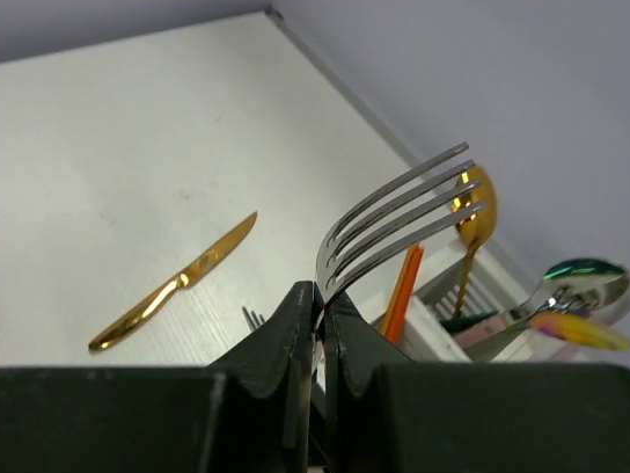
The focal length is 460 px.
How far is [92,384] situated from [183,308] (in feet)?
1.39

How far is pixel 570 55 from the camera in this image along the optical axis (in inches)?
16.99

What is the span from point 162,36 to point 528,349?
62.2cm

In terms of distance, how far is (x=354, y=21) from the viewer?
642 millimetres

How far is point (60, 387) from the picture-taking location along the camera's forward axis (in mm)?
33

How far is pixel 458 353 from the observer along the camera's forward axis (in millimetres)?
329

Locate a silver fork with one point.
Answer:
(397, 225)

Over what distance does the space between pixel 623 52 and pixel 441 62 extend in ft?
0.67

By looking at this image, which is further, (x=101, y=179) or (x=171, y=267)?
(x=101, y=179)

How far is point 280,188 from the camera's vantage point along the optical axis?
54.7 centimetres

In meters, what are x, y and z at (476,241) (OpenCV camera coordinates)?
(0.134, 0.004, 0.378)

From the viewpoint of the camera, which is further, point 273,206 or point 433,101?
point 433,101

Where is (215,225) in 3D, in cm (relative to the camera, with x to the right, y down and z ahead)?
(-10.8, -1.2, 49.9)

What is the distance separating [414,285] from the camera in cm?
32.7

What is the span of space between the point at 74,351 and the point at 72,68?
0.38 metres

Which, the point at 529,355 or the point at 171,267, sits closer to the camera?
the point at 529,355

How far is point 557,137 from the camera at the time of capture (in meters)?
0.47

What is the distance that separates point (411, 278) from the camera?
323 mm
